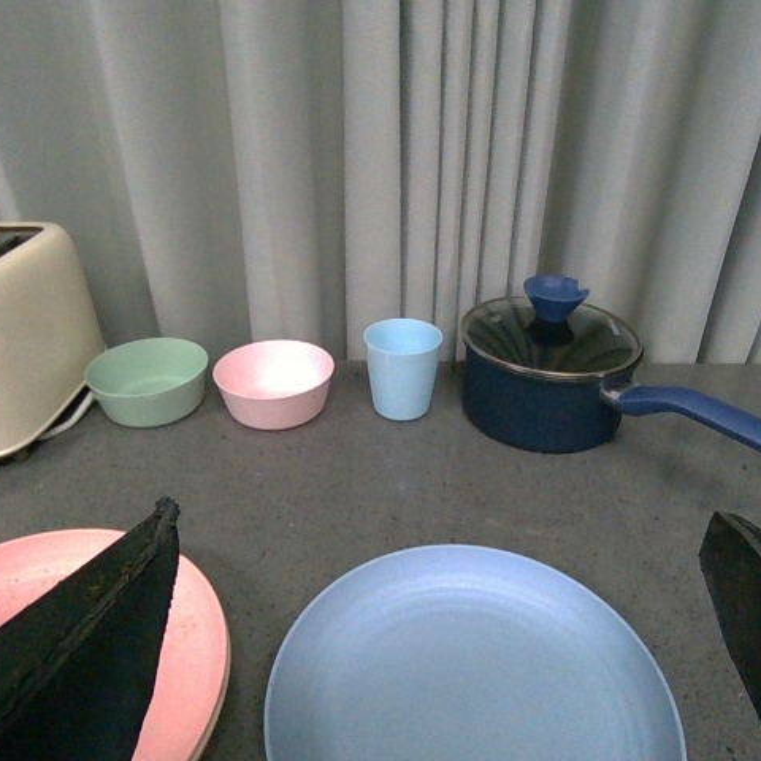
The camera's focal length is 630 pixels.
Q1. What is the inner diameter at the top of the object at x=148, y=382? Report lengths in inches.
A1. 4.3 inches

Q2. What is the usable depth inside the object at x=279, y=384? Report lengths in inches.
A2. 1.4 inches

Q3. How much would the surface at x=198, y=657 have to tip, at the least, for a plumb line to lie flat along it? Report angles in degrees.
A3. 56 deg

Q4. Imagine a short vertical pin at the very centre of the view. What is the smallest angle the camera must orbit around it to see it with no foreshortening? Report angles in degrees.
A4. 31 deg

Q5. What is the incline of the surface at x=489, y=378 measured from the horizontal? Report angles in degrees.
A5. 84 deg

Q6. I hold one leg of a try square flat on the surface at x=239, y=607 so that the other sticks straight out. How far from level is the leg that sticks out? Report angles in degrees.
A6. 90 deg

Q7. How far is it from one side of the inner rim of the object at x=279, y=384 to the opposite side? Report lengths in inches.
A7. 4.3 inches

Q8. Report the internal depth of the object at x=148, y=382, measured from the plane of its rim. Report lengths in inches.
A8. 1.3 inches

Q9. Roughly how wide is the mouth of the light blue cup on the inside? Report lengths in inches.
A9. 2.8 inches

